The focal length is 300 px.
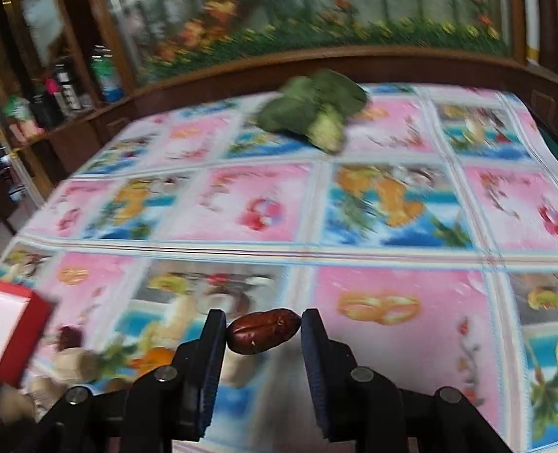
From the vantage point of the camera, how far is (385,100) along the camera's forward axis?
0.393 m

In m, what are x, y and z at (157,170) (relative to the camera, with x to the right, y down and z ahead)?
(-0.168, -0.081, 0.390)

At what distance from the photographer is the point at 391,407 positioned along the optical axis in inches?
2.41

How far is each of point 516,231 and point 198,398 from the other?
0.862 ft

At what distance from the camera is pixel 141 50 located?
1159mm

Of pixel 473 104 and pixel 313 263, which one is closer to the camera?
pixel 313 263

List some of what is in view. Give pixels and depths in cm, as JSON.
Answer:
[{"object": "bright patterned tablecloth", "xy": [386, 225], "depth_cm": 22.9}, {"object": "wrinkled red date", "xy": [263, 336], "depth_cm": 11.1}]

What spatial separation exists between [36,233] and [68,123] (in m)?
1.325

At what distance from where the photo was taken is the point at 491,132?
31.5 cm

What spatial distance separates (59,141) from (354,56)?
5.113ft

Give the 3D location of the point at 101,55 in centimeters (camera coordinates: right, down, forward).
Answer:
(-83.7, -85.0, 108.2)

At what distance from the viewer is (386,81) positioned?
40.18 inches

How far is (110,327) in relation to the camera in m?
0.198

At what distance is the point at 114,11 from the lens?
984mm

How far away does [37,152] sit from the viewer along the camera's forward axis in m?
1.526

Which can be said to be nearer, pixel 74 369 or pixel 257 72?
pixel 74 369

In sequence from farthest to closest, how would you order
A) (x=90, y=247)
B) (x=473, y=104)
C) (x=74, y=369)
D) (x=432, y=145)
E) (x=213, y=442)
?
(x=473, y=104) > (x=432, y=145) > (x=90, y=247) > (x=74, y=369) > (x=213, y=442)

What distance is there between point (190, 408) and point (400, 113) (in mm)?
415
